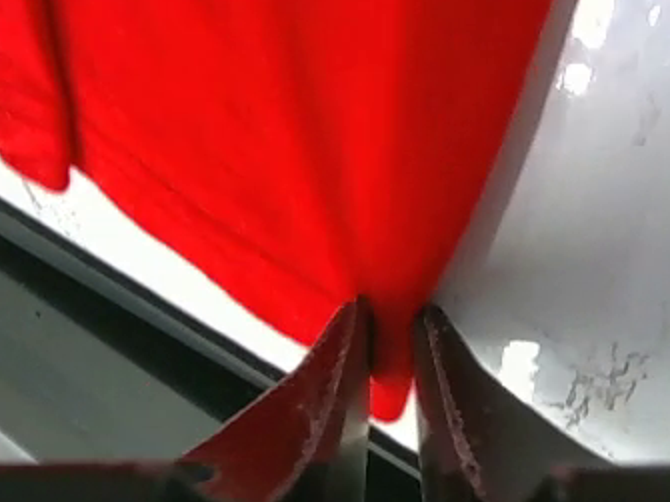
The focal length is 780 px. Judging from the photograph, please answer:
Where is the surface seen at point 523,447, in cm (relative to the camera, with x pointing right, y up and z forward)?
(2.0, -2.0, 8.1)

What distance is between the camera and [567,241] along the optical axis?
4.73 inches

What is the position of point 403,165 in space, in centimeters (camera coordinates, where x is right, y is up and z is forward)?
(1.1, 1.4, 12.6)

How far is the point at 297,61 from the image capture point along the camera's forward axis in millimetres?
131

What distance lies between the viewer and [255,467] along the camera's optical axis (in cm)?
7.7

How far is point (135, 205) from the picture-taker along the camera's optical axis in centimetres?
19.1

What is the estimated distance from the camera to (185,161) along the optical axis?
0.17m

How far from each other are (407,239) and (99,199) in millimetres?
107

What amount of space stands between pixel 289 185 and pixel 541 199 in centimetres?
5.0

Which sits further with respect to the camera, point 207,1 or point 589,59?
point 207,1

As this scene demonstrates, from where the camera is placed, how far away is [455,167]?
122 millimetres

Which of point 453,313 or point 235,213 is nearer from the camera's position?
point 453,313

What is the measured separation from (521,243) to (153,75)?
3.26 inches

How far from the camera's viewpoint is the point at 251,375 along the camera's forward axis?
8.22 inches

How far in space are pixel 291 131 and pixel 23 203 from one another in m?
0.13

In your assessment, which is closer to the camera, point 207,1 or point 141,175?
point 207,1

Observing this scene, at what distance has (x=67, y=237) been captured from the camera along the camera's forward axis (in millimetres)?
236

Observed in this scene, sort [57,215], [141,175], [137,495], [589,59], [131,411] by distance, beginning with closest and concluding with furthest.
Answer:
[137,495] → [589,59] → [141,175] → [57,215] → [131,411]

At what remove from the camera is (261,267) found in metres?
0.17

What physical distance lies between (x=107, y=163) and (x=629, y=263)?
4.93 inches

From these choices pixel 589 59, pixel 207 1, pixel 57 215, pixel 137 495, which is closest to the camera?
pixel 137 495

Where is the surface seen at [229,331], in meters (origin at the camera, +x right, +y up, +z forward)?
(-0.026, -0.020, 0.203)

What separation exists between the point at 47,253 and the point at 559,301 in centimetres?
18.1
